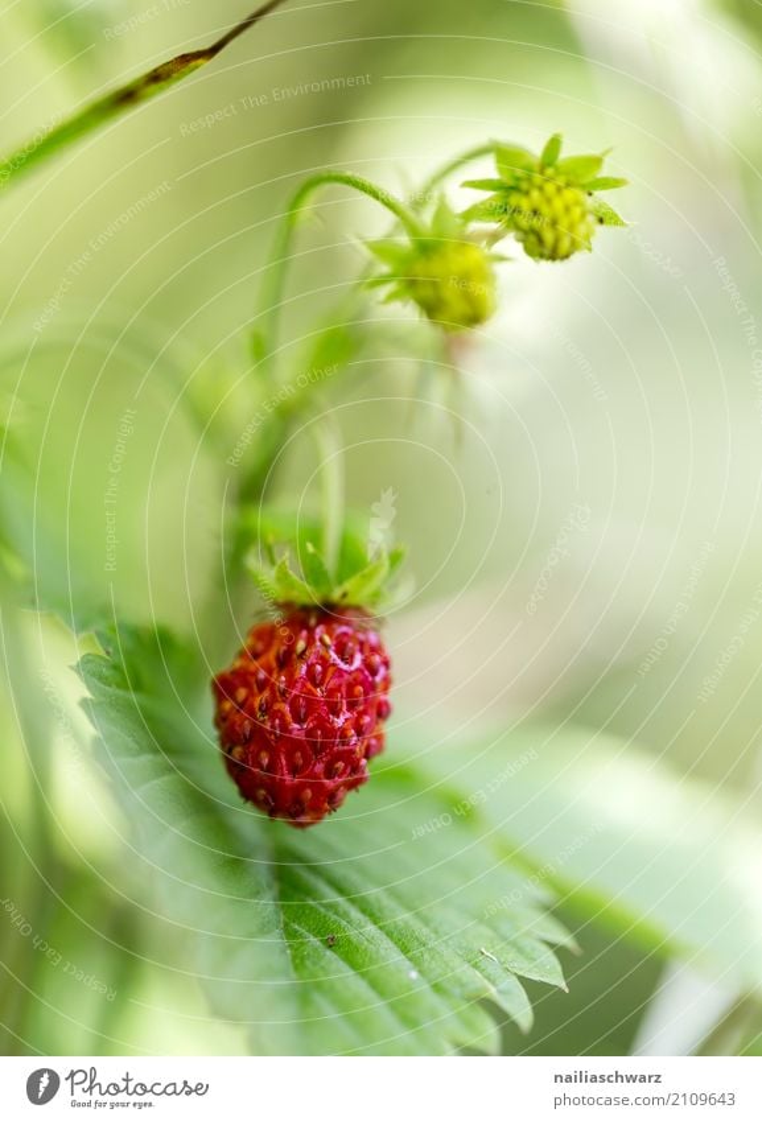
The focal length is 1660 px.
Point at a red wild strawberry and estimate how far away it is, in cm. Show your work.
Location: (305, 711)
Opposite edges: (274, 816), (334, 608)
Span in pixels = sqrt((334 - 274)**2 + (816 - 608)**2) = 216 px
Physical span ~ 1.4 cm
Distance from the camera = focal length * physical span / span in pixels = 1660 * 1.4 / 216 = 10.8 cm
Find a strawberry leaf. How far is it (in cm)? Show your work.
Location: (318, 893)
Opposite edges: (81, 671), (524, 1027)
Span in pixels = sqrt((524 - 81)**2 + (1027 - 671)**2) = 568 px
Physical span ~ 3.9 cm
Distance from the camera = focal length * physical span / span in pixels = 1660 * 3.9 / 568 = 11.4 cm
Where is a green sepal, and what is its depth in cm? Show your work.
Location: (309, 569)
Opposite edges: (254, 549), (408, 585)
Span in pixels = sqrt((408 - 254)**2 + (585 - 549)**2) = 158 px
Physical span ~ 1.1 cm
Distance from the camera = focal length * physical span / span in pixels = 1660 * 1.1 / 158 = 11.6 cm
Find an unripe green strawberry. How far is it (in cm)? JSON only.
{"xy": [441, 273], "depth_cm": 10.8}
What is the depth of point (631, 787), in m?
0.144
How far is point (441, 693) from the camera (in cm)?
13.9
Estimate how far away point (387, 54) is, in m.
0.141
